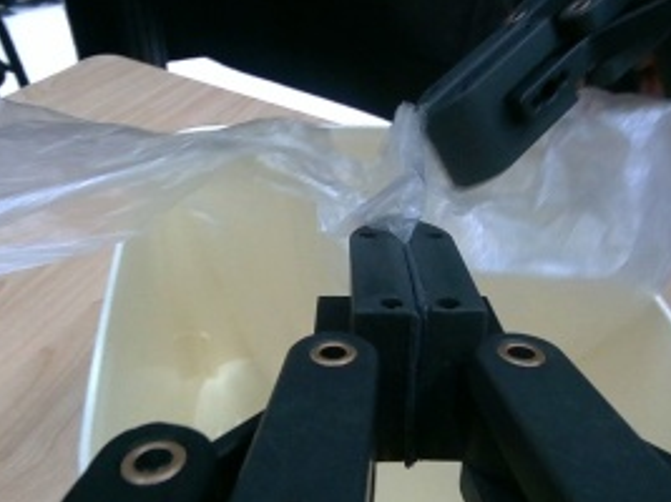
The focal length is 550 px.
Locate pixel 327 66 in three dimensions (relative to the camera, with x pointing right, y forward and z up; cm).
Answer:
(-1.7, 130.4, 44.2)

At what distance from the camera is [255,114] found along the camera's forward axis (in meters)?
0.51

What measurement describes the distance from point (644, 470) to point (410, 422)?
0.04 meters

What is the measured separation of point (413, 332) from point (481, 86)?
0.07 m

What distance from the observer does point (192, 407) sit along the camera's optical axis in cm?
27.3

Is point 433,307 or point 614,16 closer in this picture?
point 433,307

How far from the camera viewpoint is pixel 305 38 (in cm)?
129.1

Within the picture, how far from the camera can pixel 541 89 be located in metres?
0.13

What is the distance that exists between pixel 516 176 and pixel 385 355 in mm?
93

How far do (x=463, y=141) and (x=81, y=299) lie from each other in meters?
0.28

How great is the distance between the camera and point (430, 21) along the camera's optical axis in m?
1.12

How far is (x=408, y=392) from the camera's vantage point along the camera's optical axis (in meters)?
0.08

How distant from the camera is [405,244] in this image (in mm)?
109

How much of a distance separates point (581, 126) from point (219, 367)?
216 mm

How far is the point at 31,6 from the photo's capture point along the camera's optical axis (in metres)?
2.18

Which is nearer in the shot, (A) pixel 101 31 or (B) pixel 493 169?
(B) pixel 493 169

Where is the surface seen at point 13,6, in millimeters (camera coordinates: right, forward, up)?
(-1262, 2144, 963)

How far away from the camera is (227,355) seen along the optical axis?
0.961 ft

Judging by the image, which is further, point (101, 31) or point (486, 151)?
point (101, 31)

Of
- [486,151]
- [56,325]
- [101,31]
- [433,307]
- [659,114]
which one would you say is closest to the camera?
[433,307]

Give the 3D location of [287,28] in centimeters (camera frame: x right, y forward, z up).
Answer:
(-11.3, 129.9, 53.0)

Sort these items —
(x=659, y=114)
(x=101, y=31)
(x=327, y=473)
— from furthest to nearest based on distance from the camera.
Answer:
1. (x=101, y=31)
2. (x=659, y=114)
3. (x=327, y=473)

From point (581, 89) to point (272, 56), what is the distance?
131.5 cm
